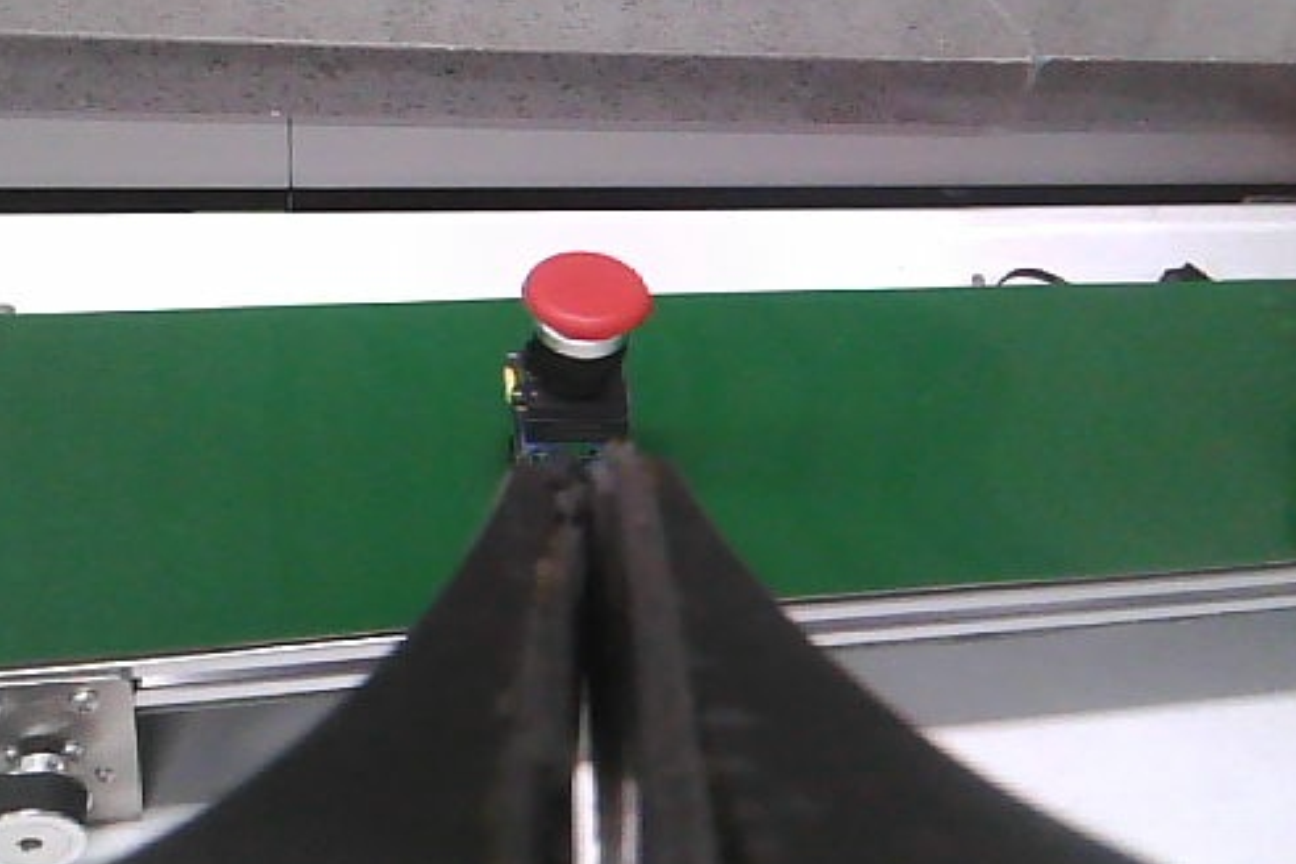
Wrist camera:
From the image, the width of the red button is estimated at 3.8 centimetres.
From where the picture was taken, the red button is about 37.9 centimetres away.
